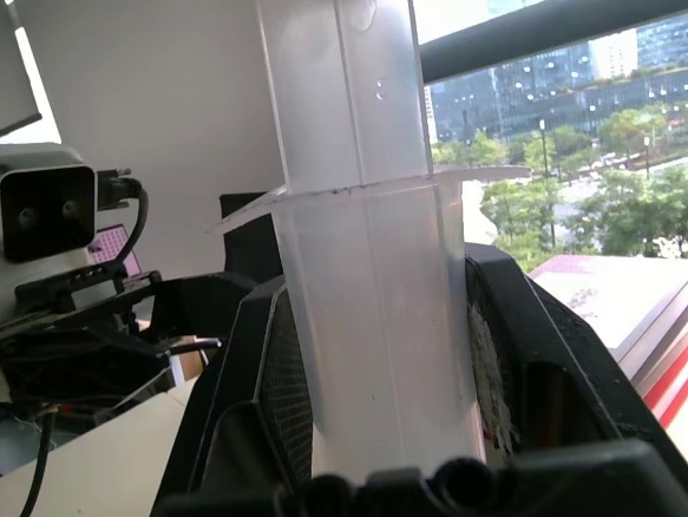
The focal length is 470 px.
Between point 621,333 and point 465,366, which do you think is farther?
point 621,333

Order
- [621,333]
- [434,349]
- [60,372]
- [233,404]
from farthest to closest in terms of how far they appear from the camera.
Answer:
[621,333]
[60,372]
[434,349]
[233,404]

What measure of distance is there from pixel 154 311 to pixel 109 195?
0.056 meters

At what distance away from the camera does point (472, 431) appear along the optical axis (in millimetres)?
91

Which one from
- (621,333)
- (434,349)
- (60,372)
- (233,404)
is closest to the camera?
(233,404)

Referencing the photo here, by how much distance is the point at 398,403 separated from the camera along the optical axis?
8.9 centimetres

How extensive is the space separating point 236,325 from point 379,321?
0.025 meters

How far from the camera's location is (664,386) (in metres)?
0.435

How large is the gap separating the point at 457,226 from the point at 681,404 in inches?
20.10

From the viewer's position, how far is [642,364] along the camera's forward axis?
1.342 ft

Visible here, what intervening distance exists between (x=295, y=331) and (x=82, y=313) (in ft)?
0.404

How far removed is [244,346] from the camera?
0.073m

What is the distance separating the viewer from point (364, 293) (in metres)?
0.083

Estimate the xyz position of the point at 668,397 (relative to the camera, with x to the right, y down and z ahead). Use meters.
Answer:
(0.303, 0.129, 0.438)

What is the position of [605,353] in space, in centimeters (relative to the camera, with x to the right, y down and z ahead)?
(3.5, 1.3, 6.3)

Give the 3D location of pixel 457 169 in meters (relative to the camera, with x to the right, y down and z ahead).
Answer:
(0.019, -0.015, 0.079)

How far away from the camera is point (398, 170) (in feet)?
0.260

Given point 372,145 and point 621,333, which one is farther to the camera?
point 621,333

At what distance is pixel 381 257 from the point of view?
0.081m

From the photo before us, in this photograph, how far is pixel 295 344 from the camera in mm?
90

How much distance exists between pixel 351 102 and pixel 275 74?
0.015 meters

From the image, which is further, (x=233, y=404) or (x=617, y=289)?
(x=617, y=289)
